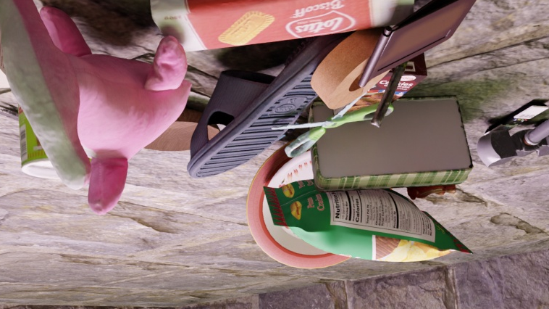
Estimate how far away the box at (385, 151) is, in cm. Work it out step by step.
Endpoints: (312, 149), (468, 142)
Actual span ≈ 20.3 cm
Apparent span = √((468 − 312)² + (149 − 142)²) = 156 px
Focal length ≈ 660 px
Distance = focal length × actual span / apparent span = 660 × 20.3 / 156 = 85.9 cm
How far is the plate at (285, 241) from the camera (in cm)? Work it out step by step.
Endpoints: (278, 148), (327, 267)
Actual span ≈ 19.7 cm
Apparent span = √((327 − 278)² + (267 − 148)²) = 129 px
Distance = focal length × actual span / apparent span = 660 × 19.7 / 129 = 100.8 cm
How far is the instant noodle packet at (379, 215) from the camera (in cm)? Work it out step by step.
Endpoints: (272, 222), (467, 247)
Actual span ≈ 26.6 cm
Apparent span = √((467 − 272)² + (247 − 222)²) = 197 px
Distance = focal length × actual span / apparent span = 660 × 26.6 / 197 = 89.1 cm
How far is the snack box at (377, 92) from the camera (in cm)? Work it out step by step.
Endpoints: (347, 114), (427, 69)
Actual span ≈ 10.8 cm
Apparent span = √((427 − 347)² + (114 − 69)²) = 92 px
Distance = focal length × actual span / apparent span = 660 × 10.8 / 92 = 77.5 cm
